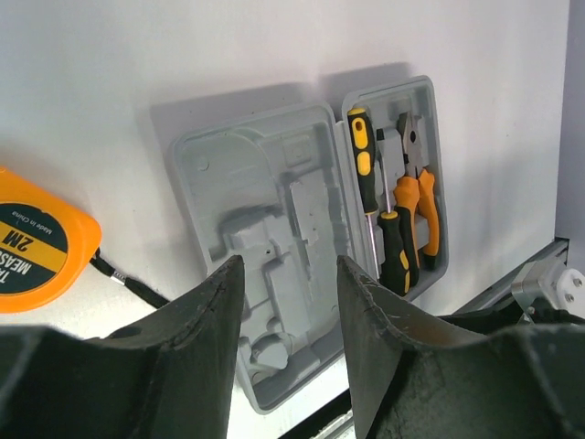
### Tool tip moves 200 millimetres along its heading. Still short of the tool case at (269, 191) afterwards? Answer yes or no.
no

### Tool tip moves 58 millimetres along its heading. Still short of the screwdriver at (360, 125) afterwards? Answer yes or no.
yes

### Tool tip moves 30 millimetres along its heading. Still short of the tape measure at (49, 240) afterwards? Answer yes or no.
no

